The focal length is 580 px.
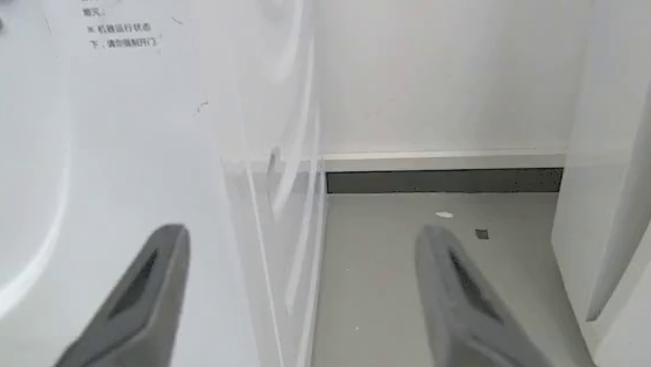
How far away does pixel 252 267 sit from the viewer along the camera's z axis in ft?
1.108

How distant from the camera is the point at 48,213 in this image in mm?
321

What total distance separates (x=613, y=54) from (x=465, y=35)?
25.5 cm

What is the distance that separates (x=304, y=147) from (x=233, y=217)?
0.330 metres

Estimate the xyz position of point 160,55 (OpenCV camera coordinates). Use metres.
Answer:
(-0.071, -0.055, 0.245)

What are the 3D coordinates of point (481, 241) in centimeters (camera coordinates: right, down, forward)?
(21.8, 8.2, 81.4)

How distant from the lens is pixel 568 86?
783 millimetres

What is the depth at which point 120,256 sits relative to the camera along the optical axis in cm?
31.6

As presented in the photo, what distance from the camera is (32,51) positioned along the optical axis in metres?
0.269

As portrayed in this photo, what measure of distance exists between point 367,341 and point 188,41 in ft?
1.687

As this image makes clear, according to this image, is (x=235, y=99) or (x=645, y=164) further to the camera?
(x=645, y=164)

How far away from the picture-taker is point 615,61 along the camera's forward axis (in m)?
0.523

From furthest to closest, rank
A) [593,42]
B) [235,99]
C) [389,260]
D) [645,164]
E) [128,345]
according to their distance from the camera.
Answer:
[389,260] → [593,42] → [645,164] → [235,99] → [128,345]

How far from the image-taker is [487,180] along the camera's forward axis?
886 mm

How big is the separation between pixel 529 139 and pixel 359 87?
25.3 centimetres

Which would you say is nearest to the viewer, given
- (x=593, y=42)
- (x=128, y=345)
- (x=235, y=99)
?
(x=128, y=345)

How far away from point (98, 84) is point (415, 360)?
508 mm

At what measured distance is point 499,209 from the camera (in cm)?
87.7

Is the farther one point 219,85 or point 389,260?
point 389,260

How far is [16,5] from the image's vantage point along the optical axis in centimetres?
25.7

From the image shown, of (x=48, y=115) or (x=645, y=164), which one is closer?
(x=48, y=115)

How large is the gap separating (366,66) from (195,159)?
0.558 metres

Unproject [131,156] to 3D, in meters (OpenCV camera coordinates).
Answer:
(-0.095, -0.013, 0.276)
